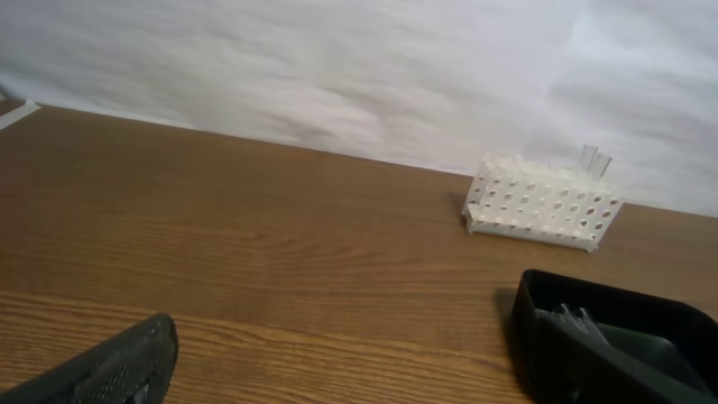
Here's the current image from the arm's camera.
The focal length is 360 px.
[INFO] depth reading for the white backdrop at pixel (314, 67): 574mm
[INFO] Distance (the surface at (505, 331), the white backdrop at pixel (314, 67)): 455mm
[INFO] farther object (the surface at (246, 177) | the surface at (435, 177)): The surface at (435, 177)
[INFO] Euclidean the surface at (258, 283)–the surface at (246, 177): 212mm
[INFO] distance from camera to the surface at (251, 292): 333mm
[INFO] more distant: the surface at (479, 227) or the surface at (670, 305): The surface at (479, 227)
[INFO] depth reading for the surface at (258, 283): 345mm
